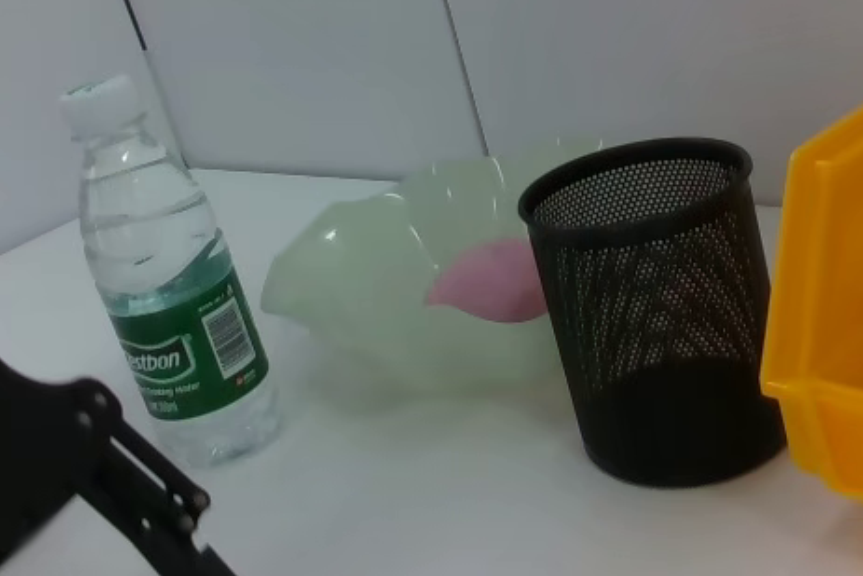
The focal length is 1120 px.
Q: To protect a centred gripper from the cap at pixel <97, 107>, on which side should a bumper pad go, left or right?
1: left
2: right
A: 1: left
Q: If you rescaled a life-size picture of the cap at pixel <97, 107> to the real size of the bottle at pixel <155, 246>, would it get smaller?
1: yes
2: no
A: 2: no
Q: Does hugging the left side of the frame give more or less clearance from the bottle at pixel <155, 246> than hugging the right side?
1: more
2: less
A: 2: less
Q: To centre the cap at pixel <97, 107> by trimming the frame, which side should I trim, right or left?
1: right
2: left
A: 1: right
